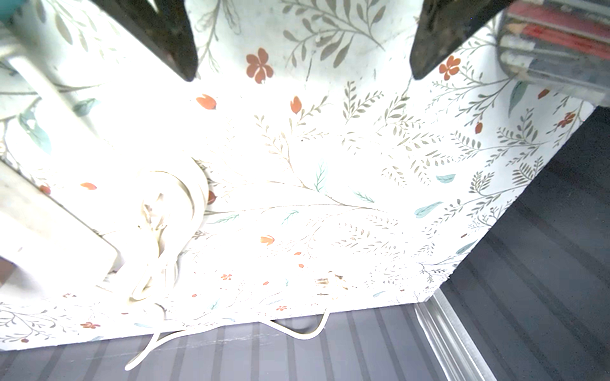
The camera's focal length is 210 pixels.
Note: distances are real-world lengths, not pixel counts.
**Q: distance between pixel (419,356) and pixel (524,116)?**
37.2 centimeters.

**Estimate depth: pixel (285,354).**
34.4 centimeters.

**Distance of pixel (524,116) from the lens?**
18.0 centimeters.

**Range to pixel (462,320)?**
36.3 centimeters.

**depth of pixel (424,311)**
40.8 centimeters.

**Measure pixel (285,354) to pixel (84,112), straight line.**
37.6 centimeters.

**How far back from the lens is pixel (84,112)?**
12.9 centimeters.

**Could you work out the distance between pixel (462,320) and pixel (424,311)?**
6.1 centimeters.

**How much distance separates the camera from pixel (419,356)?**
36.4 centimeters.

